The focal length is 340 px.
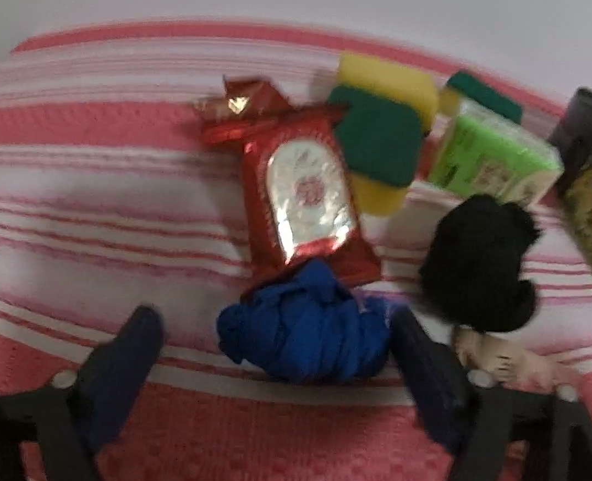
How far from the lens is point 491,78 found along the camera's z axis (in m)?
0.328

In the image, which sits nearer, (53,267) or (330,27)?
(53,267)

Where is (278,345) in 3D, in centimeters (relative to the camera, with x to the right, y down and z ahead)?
(-0.5, 3.2, 9.9)

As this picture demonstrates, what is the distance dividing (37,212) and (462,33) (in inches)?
17.15

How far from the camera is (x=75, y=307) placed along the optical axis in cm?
12.6

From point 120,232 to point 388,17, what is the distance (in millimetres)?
331

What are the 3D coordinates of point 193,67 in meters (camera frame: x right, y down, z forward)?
(-0.085, -0.145, 0.246)

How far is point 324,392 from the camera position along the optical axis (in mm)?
123

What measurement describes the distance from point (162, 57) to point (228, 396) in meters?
0.276

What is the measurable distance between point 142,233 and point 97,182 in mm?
50

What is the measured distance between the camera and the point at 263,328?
0.100m

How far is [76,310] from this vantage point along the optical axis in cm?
12.5

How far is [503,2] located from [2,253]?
504 mm

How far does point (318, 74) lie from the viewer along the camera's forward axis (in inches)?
10.19

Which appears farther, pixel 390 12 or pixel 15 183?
pixel 390 12

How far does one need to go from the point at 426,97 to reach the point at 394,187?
85 mm

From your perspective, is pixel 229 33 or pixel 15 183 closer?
pixel 15 183

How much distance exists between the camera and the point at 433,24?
11.54 inches

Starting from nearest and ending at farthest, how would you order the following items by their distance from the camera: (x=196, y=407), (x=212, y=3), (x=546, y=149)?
(x=196, y=407), (x=546, y=149), (x=212, y=3)

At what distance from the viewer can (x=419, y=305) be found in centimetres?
14.8

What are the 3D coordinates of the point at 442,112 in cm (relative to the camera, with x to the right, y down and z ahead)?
(11.2, -9.4, 22.2)

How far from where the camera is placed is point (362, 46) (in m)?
0.298

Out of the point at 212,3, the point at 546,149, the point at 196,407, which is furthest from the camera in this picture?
the point at 212,3
